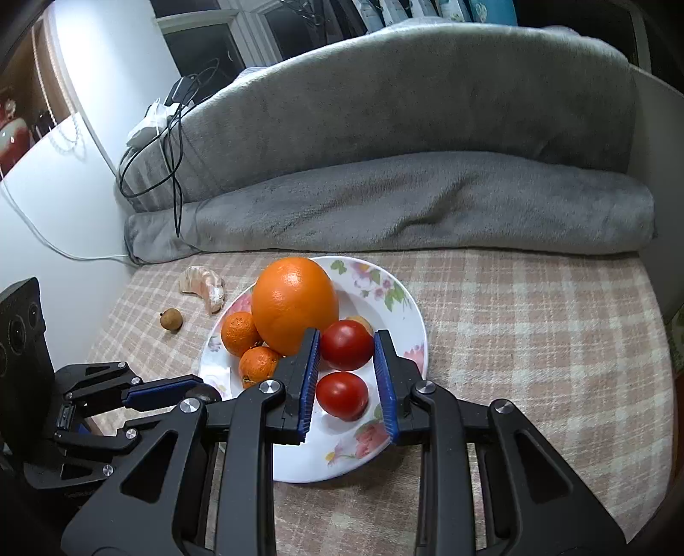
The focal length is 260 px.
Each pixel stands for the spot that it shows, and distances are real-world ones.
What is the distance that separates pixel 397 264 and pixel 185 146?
12.89 inches

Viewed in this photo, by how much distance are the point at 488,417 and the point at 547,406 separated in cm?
11.5

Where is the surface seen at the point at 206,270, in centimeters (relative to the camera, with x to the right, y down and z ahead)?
(-17.4, 0.0, 30.1)

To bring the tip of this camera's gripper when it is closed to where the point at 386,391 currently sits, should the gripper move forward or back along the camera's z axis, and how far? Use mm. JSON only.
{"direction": "back", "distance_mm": 48}

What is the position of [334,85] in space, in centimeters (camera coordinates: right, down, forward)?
(-0.9, -17.1, 20.1)

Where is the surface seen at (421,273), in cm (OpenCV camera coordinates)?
(7.0, 0.3, 23.1)

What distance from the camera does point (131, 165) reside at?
351 mm

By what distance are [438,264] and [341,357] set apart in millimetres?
153

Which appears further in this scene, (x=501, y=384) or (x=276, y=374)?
(x=501, y=384)

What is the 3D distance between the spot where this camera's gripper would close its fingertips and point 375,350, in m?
0.019

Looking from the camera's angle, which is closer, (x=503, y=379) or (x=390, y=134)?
(x=503, y=379)

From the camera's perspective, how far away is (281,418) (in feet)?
0.223

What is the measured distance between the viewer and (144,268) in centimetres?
43.6

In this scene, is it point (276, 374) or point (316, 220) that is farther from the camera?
point (316, 220)

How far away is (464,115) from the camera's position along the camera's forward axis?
0.187 m

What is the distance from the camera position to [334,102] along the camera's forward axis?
0.215 metres

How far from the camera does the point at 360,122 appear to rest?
225mm

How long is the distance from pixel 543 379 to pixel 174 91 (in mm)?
642

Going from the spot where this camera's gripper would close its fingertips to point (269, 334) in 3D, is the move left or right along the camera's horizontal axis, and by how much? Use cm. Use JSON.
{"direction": "left", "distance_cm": 5.2}

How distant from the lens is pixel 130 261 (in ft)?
1.484

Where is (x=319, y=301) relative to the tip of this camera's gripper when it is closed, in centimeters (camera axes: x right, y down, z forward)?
(-1.7, -1.6, 4.3)

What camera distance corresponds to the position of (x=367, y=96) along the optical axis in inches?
7.95

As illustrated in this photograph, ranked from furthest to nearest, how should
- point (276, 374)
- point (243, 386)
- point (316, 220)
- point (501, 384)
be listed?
1. point (316, 220)
2. point (243, 386)
3. point (501, 384)
4. point (276, 374)

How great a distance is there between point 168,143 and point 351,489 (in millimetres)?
458

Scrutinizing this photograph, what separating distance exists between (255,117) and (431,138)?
0.187 m

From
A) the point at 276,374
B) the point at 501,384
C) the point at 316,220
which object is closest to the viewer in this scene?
the point at 276,374

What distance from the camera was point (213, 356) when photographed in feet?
0.645
